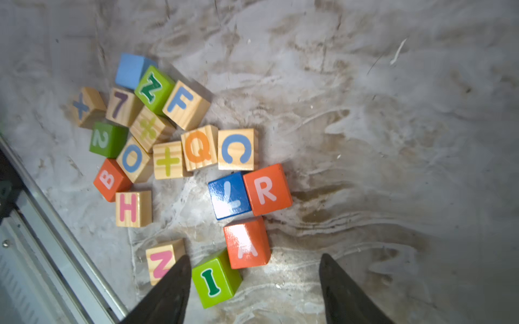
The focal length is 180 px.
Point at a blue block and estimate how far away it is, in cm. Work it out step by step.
Pixel: (229, 198)
Edges: (225, 177), (235, 215)
Span in the image = √((235 - 225)² + (215 - 177)²) = 39 px
Actual span ≈ 2.8 cm
Distance = focal length · actual span / span in the image = 180 · 2.8 / 39 = 12.9 cm
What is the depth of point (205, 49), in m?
0.166
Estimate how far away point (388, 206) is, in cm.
12.3
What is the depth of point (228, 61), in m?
0.159
